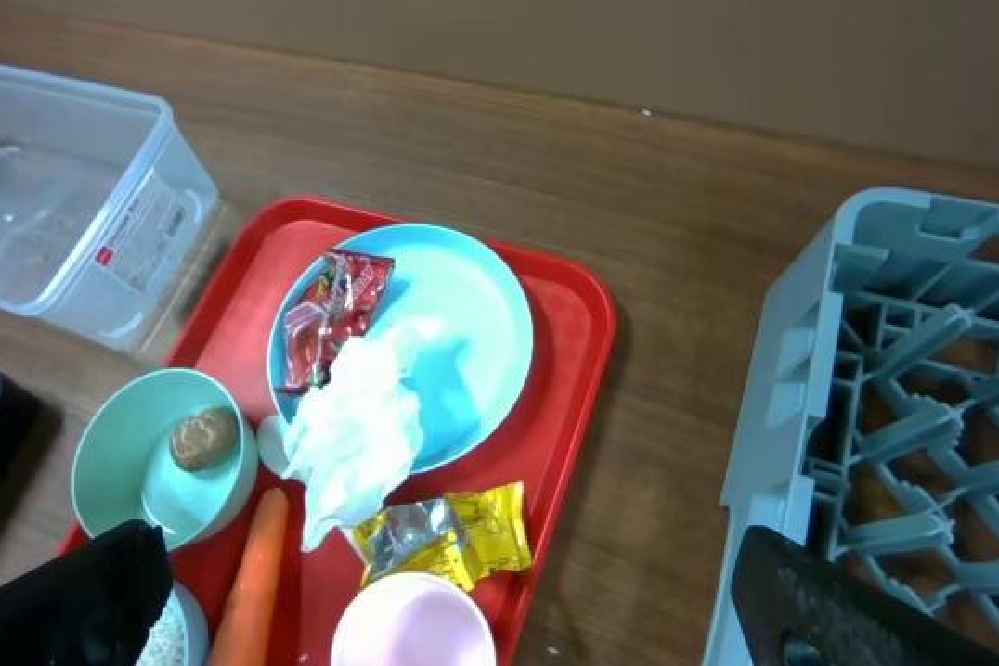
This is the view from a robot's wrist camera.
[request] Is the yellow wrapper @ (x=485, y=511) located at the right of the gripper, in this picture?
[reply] yes
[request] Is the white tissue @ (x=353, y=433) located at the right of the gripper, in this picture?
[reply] no
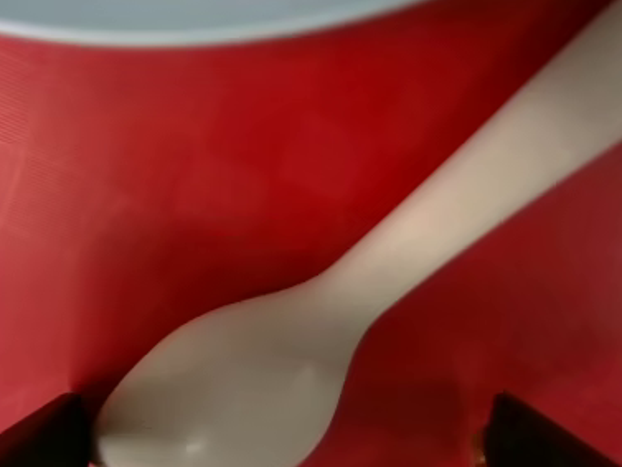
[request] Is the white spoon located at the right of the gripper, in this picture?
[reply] no
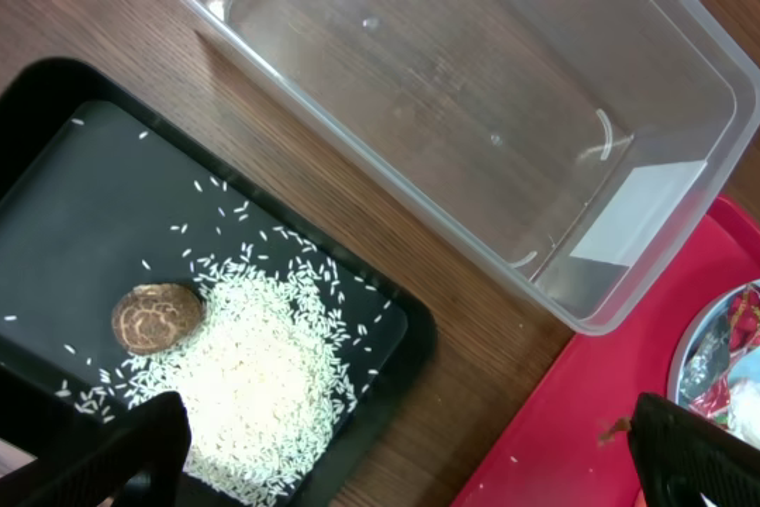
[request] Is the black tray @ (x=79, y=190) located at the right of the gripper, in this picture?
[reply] no
